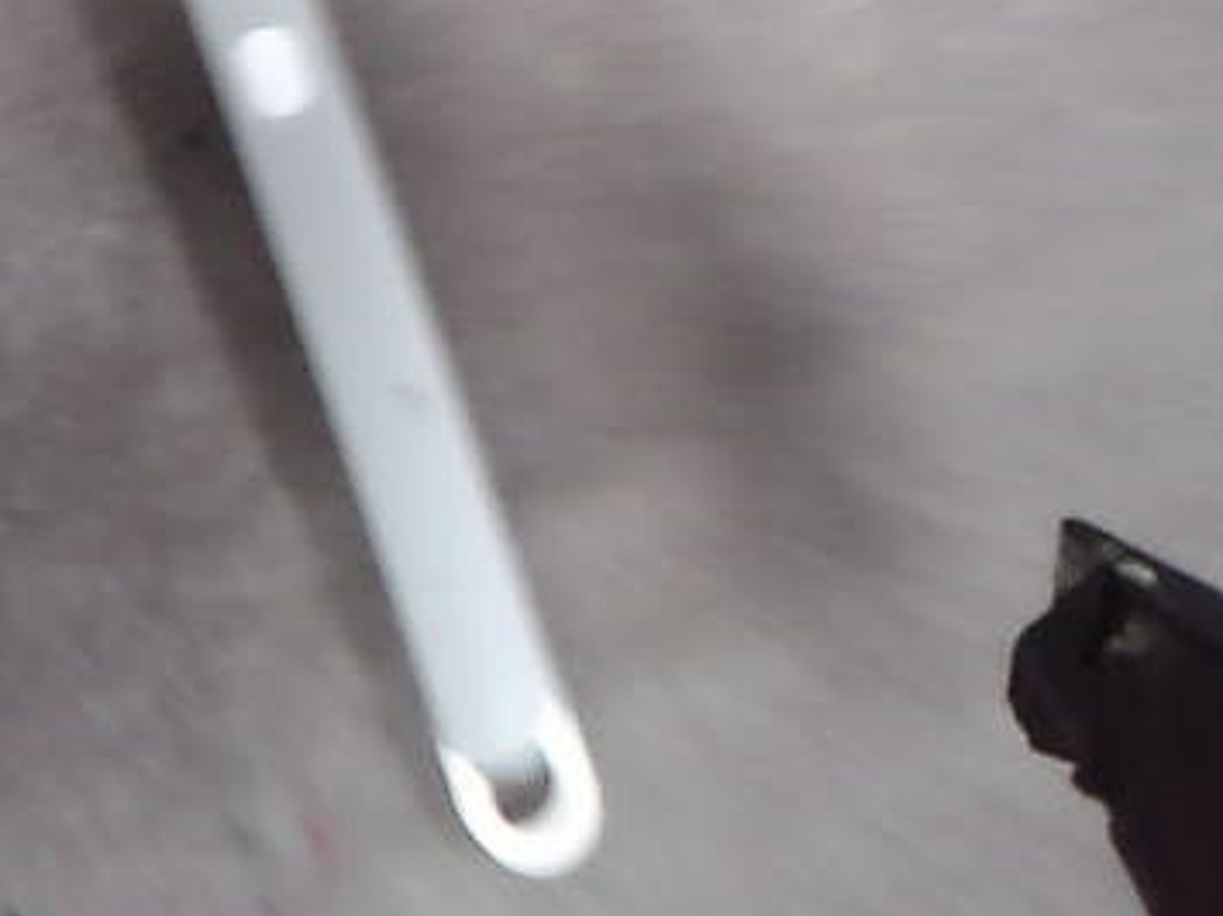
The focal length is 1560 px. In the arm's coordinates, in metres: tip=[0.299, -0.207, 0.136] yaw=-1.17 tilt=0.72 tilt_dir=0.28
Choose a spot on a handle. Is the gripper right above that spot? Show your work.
Handle: pixel (377, 383)
Where the gripper would land: (451, 738)
Gap right in the picture ≈ -0.013 m
Gap up in the picture ≈ 0.052 m
Picture right, in the arm's axes = (cos(yaw), sin(yaw)) = (cos(-1.17), sin(-1.17)) = (0.390, -0.921)
Picture up, in the arm's axes = (-sin(yaw), cos(yaw)) = (0.921, 0.390)
Move = gap right · picture right + gap up · picture up = -0.013 · (0.390, -0.921) + 0.052 · (0.921, 0.390) = (0.043, 0.032) m
Goal = tip + move = (0.299, -0.207) + (0.043, 0.032) = (0.342, -0.175) m
Distance to move = √(0.043² + 0.032²) = 0.054 m
Lined up (within 0.02 m)? 0.054 ≥ 0.02, so no
